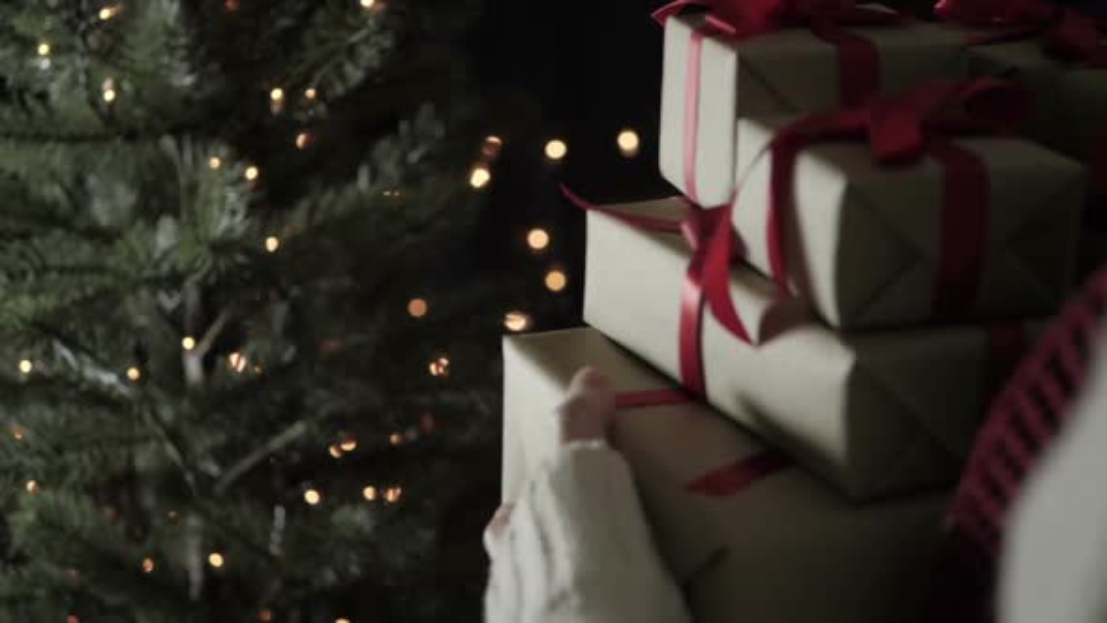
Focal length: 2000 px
1. Give me the direct distance from the kraft paper gift box @ column 798, row 364 to the spot at column 976, row 263. (Unit: feet)
roughly 0.4 ft
2. What is the direct line distance between the spot at column 974, row 299 and the spot at column 873, row 488? (Unit: feet)
roughly 0.5 ft
3. The kraft paper gift box @ column 798, row 364 is how far from the camera? (Unit: feet)
roughly 4.2 ft
